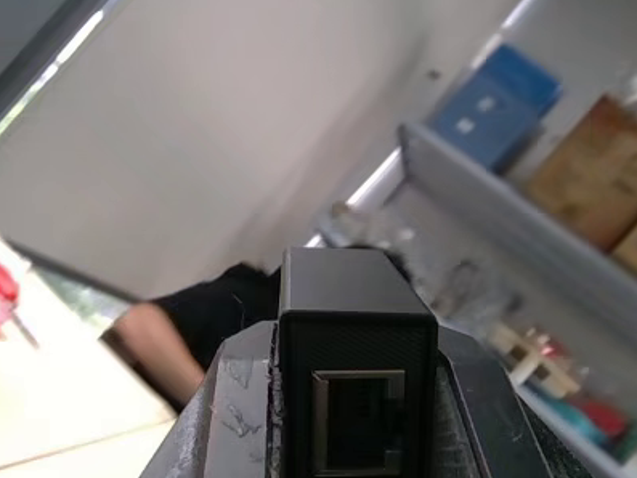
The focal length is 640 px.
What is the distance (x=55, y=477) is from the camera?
1.419 feet

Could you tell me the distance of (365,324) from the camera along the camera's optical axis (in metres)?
0.08

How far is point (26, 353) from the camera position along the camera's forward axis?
0.57 meters

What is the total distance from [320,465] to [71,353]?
0.64 metres

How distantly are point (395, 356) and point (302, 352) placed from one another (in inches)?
0.45

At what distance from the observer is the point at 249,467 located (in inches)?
2.41

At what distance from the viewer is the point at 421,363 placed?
0.259 ft

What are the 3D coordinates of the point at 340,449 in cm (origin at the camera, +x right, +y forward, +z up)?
(0.3, 7.7, -2.6)

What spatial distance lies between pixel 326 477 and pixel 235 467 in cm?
2.0

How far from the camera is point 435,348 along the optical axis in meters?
0.08

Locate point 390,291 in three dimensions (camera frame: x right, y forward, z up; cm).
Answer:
(1.0, 9.0, -0.7)

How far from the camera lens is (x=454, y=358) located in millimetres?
81

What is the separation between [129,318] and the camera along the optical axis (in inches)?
39.43

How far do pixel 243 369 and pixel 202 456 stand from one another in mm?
16

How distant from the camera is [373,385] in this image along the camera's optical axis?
7.8 cm

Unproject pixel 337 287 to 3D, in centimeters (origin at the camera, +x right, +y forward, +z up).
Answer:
(0.3, 9.0, -0.7)
